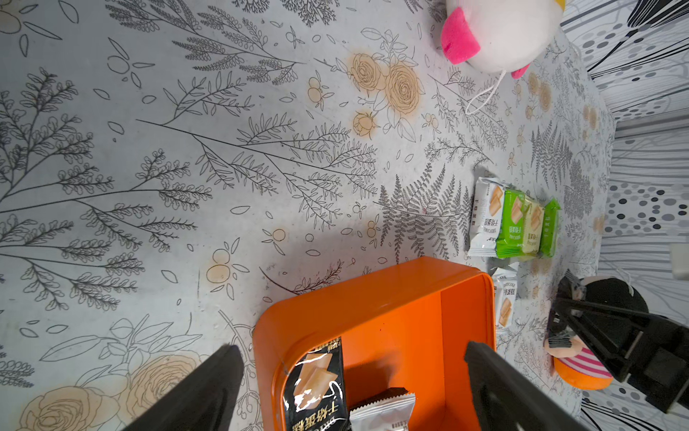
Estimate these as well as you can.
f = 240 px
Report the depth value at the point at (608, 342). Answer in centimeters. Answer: around 24.2 cm
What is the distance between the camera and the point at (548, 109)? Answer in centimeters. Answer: around 37.1 cm
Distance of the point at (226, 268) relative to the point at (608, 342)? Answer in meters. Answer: around 0.359 m
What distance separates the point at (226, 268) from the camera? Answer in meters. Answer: around 0.151 m
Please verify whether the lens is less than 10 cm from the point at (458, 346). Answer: no
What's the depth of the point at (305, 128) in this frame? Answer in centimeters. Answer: around 17.4 cm
